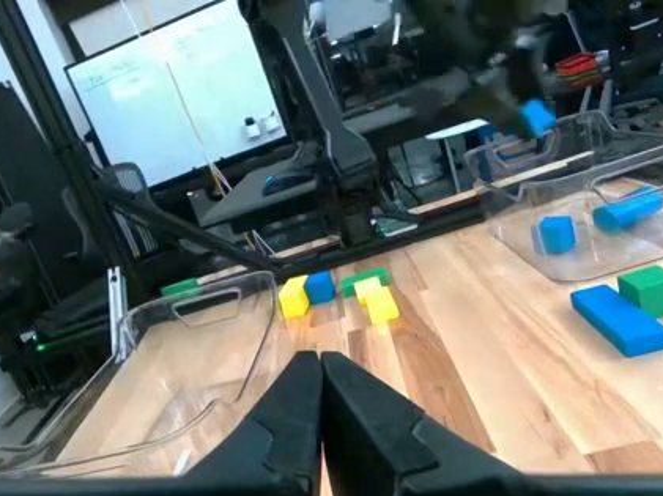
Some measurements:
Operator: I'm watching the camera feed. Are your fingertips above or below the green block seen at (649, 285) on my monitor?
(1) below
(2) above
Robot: (1)
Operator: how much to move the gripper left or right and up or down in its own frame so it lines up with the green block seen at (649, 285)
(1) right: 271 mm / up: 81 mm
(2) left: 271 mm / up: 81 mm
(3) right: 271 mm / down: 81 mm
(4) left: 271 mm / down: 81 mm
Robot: (3)
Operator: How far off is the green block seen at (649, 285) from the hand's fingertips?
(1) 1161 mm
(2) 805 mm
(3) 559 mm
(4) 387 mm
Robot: (4)
